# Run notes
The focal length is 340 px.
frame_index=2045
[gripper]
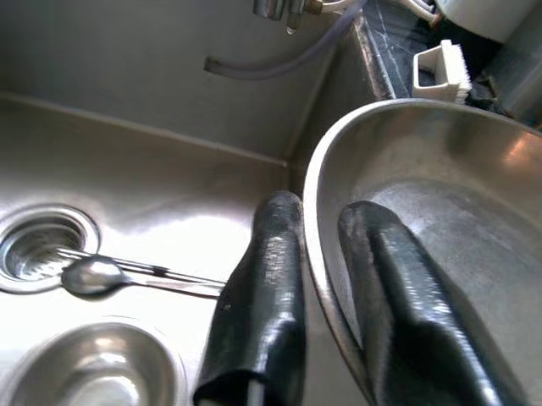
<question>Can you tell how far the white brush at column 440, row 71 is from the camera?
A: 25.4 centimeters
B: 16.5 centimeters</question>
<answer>A</answer>
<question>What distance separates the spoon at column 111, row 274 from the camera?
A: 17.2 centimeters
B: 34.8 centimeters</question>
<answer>B</answer>
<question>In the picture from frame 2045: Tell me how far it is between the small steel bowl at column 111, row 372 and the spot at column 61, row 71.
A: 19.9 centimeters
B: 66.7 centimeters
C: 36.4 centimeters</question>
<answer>C</answer>
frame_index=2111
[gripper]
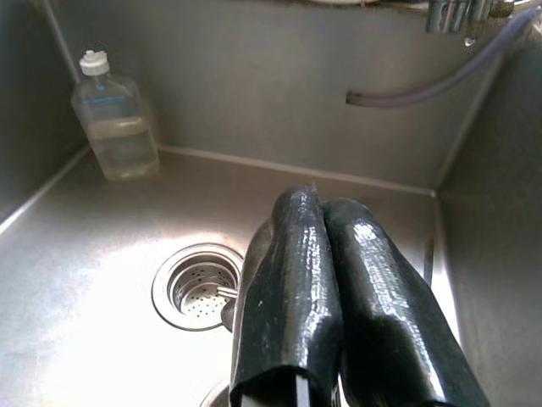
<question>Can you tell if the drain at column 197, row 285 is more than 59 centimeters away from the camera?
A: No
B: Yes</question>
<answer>A</answer>
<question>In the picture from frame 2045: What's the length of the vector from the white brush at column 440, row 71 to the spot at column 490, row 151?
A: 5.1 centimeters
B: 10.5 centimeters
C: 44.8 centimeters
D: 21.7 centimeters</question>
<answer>B</answer>
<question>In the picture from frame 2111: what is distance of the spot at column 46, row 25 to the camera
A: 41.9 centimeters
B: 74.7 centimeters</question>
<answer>A</answer>
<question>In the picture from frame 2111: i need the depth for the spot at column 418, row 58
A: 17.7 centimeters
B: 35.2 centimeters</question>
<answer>B</answer>
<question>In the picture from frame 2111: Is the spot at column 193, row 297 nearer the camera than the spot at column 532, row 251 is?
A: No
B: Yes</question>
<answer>A</answer>
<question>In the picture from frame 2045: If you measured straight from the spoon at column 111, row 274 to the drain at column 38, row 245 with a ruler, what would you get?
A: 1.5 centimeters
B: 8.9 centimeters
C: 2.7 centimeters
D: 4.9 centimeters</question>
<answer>B</answer>
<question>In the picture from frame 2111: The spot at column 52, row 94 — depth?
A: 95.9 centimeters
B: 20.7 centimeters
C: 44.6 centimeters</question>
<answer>C</answer>
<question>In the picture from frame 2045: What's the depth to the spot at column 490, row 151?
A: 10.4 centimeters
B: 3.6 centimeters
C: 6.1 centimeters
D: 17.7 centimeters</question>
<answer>D</answer>
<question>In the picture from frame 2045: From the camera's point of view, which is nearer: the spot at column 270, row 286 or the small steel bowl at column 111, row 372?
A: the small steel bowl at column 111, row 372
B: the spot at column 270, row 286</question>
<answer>B</answer>
